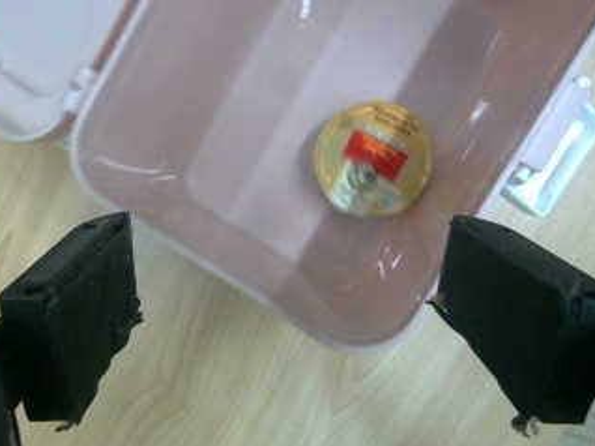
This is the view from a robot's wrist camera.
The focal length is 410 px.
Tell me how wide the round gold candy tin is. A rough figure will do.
Around 71 millimetres, I'd say.
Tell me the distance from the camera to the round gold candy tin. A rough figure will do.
254 millimetres or so.
